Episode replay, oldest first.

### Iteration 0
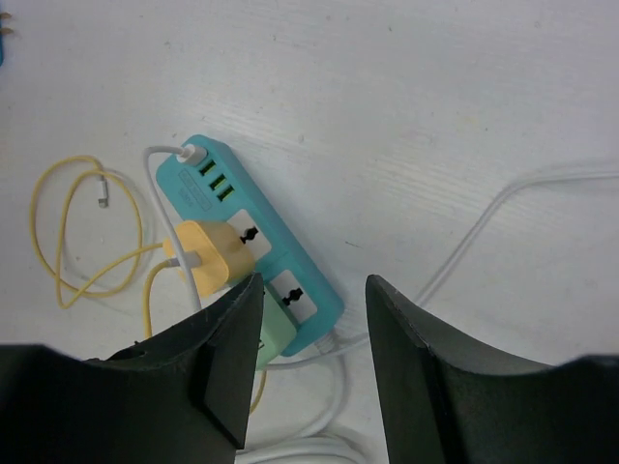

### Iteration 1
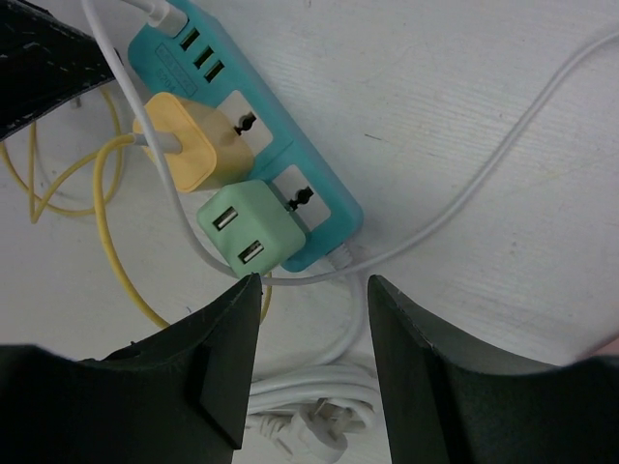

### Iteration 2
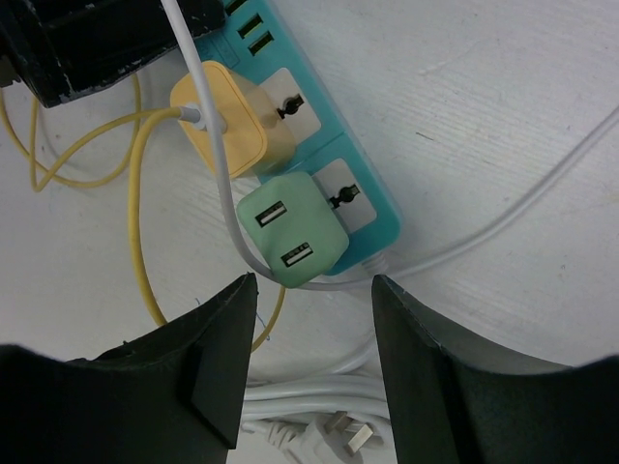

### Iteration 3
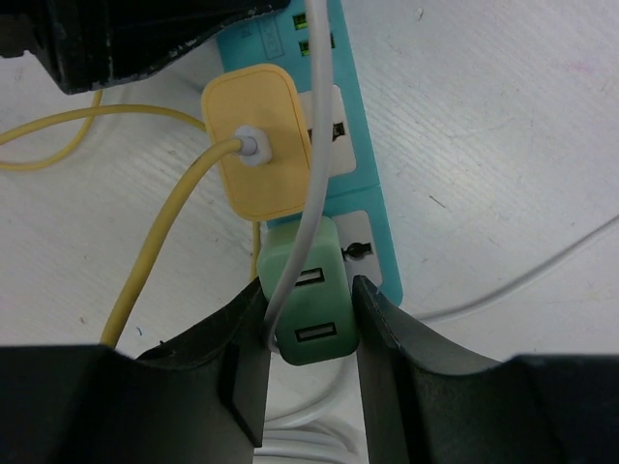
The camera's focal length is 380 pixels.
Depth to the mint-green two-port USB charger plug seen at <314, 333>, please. 4.9 inches from the camera.
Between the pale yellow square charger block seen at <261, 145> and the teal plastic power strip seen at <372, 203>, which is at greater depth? Farther: the teal plastic power strip
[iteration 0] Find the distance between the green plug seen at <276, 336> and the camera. Roughly 8.1 inches.
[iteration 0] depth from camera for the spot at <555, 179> Its depth is about 9.2 inches.
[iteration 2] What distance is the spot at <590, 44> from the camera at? Approximately 6.7 inches.
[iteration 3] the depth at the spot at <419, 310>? The spot at <419, 310> sits about 7.6 inches away.
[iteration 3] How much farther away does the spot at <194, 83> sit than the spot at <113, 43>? Looks like 3.3 inches.
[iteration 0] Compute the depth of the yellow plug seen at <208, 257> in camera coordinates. I'd say 8.3 inches.
